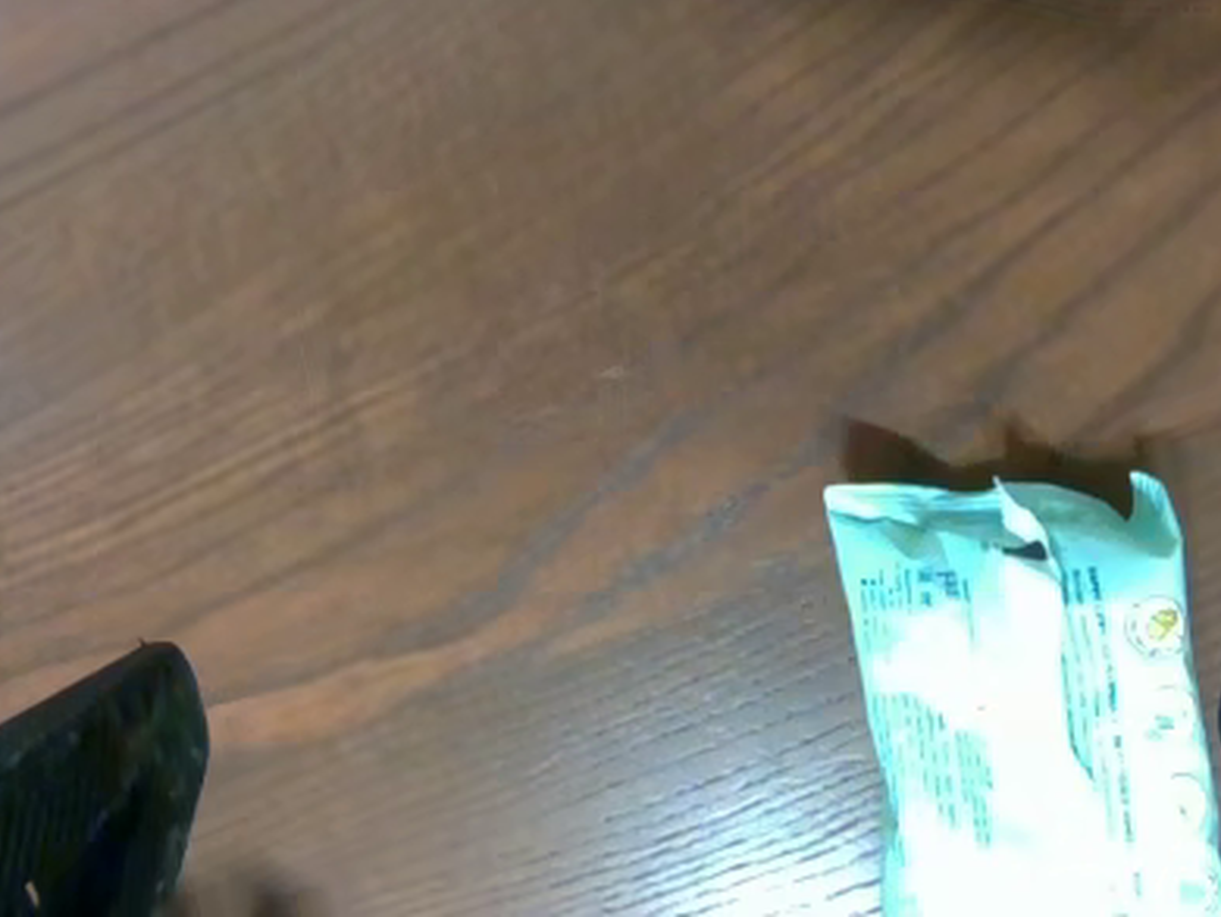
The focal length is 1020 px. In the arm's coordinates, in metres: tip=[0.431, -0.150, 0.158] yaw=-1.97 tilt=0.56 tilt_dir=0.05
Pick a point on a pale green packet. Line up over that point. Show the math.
Pale green packet: pixel (1015, 589)
Where the gripper would land: (856, 546)
Gap right in the picture ≈ 0.035 m
Gap up in the picture ≈ -0.008 m
Picture right, in the arm's axes = (cos(yaw), sin(yaw)) = (cos(-1.97), sin(-1.97)) = (-0.389, -0.921)
Picture up, in the arm's axes = (-sin(yaw), cos(yaw)) = (0.921, -0.389)
Move = gap right * picture right + gap up * picture up = 0.035 * (-0.389, -0.921) + (-0.008) * (0.921, -0.389) = (-0.021, -0.029) m
New position = tip + move = (0.431, -0.150) + (-0.021, -0.029) = (0.410, -0.179) m
Length of the move = sqrt((-0.021)^2 + (-0.029)^2) = 0.036 m
Lined up already (within 0.02 m)? 0.036 >= 0.02, so no
